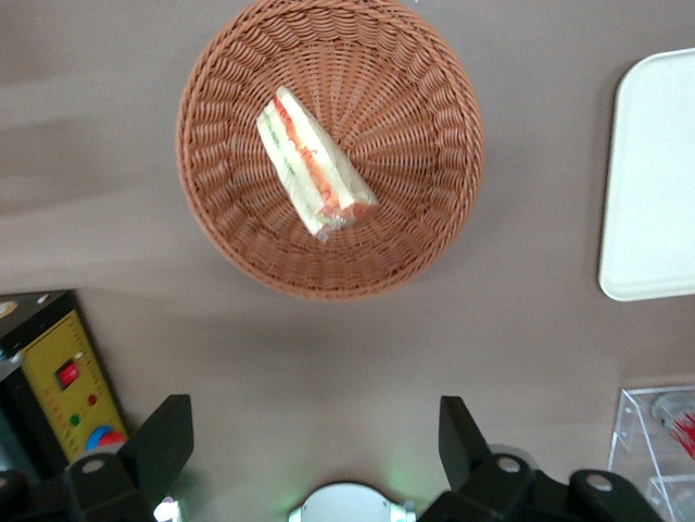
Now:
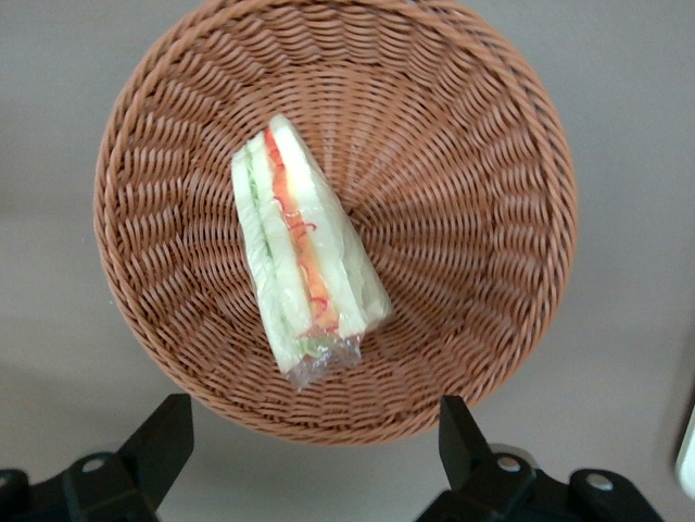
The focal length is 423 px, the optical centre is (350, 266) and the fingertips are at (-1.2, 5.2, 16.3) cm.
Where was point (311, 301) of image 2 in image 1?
[322, 193]
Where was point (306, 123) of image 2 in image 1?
[299, 88]
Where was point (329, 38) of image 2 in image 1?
[303, 30]
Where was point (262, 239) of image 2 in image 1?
[286, 166]
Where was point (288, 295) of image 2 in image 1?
[308, 190]
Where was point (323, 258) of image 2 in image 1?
[324, 168]
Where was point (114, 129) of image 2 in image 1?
[183, 117]
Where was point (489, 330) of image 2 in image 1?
[443, 203]
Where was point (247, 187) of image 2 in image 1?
[270, 137]
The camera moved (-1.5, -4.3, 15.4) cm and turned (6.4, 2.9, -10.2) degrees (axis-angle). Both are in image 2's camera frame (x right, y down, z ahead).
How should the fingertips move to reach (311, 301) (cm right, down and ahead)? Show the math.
Same point in image 1: (322, 193)
Lens distortion: small
With the camera's turn undone = (322, 193) rotated by (-6.4, -2.9, 10.2) degrees = (310, 235)
Parallax in y = 235 - 301 = -66 px
Pixels from centre = 235 - 266 = -31 px
Depth = (focal length * move down - pixels from centre * move ahead) / parallax = (423 * (-4.3) - (-31) * 15.4) / (-66) = (-1818.9 - (-477.4)) / (-66) = -1341.5 / (-66) = 20.3 cm
Right of the camera = (x - centre x) * depth / focal length = (311 - 350) * 20.3 / 423 = -1.9 cm
Down from the camera = (y - centre y) * depth / focal length = (301 - 266) * 20.3 / 423 = 1.7 cm
Offset = (right, down, depth) - fingertips = (-1.9, 1.7, 20.3) - (-1.2, 5.2, 16.3) = (-0.7, -3.5, 4.0) cm
Between the fingers? no
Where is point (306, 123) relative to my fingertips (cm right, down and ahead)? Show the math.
Same point in image 1: (299, 88)
Lens distortion: small, but there's too little parallax to triangulate reliably
Depth by eye: about 27.5 cm
Right of the camera = (x - centre x) * depth / focal length = (306 - 350) * 27.5 / 423 = -2.9 cm
Down from the camera = (y - centre y) * depth / focal length = (123 - 266) * 27.5 / 423 = -9.3 cm
Offset = (right, down, depth) - fingertips = (-2.9, -9.3, 27.5) - (-1.2, 5.2, 16.3) = (-1.7, -14.5, 11.2) cm
Between the fingers? no
